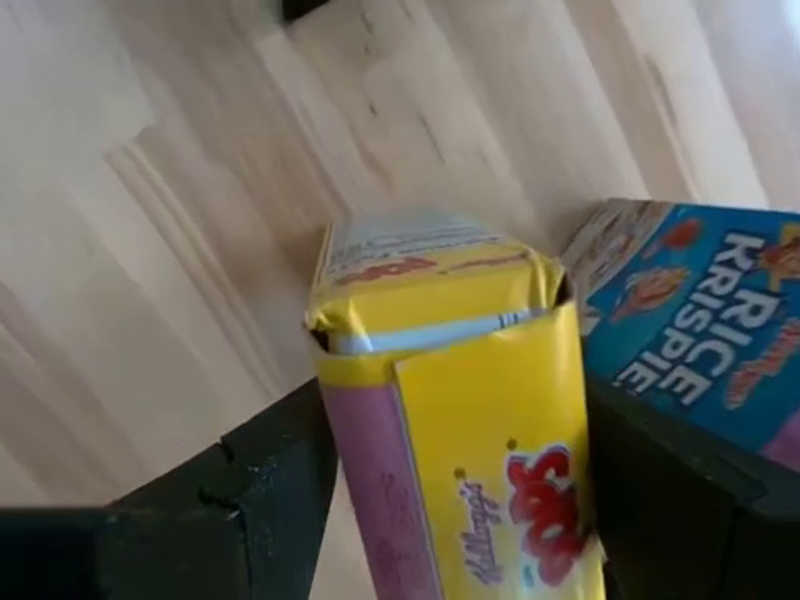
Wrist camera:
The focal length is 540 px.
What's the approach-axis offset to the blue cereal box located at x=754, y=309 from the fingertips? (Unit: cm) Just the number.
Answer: 1.4
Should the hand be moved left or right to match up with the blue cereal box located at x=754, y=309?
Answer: right
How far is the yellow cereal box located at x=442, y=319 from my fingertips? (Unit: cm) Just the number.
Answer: 3.6
